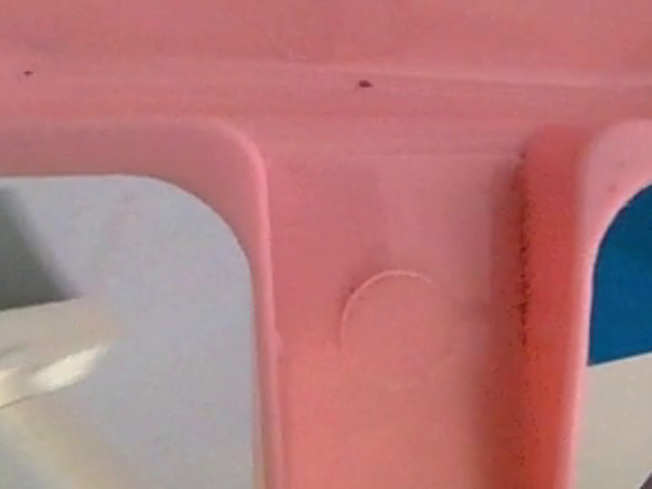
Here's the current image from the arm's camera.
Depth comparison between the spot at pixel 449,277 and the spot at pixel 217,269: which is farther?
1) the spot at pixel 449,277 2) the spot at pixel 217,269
2

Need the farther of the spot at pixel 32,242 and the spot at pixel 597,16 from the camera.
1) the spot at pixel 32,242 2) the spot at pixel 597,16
1

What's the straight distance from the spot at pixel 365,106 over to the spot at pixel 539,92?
0.022 metres

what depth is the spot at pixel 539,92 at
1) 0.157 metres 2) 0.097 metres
2

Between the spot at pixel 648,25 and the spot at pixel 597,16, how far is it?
0.006 metres

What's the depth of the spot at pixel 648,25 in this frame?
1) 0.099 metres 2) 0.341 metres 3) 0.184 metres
1

